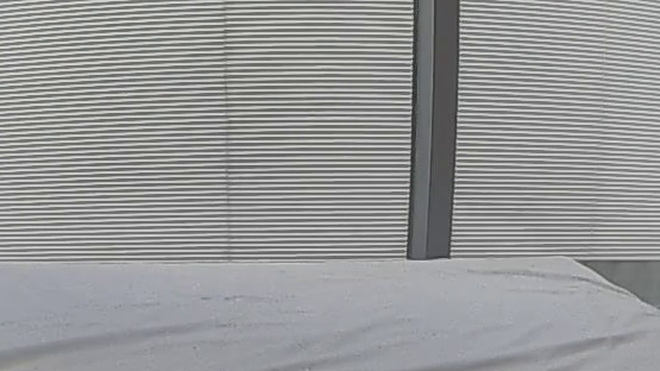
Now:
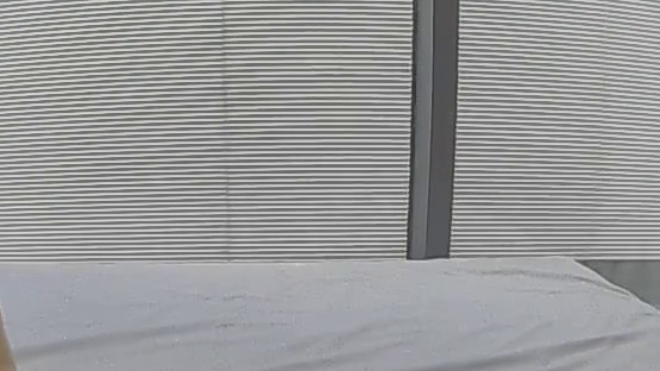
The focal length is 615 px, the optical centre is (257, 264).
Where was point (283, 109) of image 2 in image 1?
[284, 110]
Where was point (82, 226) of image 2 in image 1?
[83, 226]
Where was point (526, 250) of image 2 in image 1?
[527, 250]
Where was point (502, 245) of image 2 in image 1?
[503, 245]
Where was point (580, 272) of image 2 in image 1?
[581, 273]
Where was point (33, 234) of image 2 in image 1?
[32, 234]
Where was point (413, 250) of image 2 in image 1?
[414, 249]
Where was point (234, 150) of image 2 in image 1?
[235, 150]
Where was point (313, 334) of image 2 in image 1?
[313, 334]
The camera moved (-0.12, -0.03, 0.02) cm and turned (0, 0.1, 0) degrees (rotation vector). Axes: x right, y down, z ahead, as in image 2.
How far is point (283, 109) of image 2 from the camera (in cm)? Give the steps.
In image 1: (284, 110)
Lens distortion: small
Corrected for the turn = (284, 110) rotated by (0, -0.1, 0) degrees = (283, 110)
Disparity in y = 110 - 109 = 1 px, too small to triangulate
Depth by eye ≈ 154.4 cm
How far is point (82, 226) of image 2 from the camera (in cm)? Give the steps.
In image 1: (83, 226)
Lens distortion: small
Corrected for the turn = (83, 226) rotated by (0, -0.1, 0) degrees = (82, 226)
Disparity in x = 82 - 82 = 0 px, too small to triangulate
Depth by eye ≈ 160.3 cm
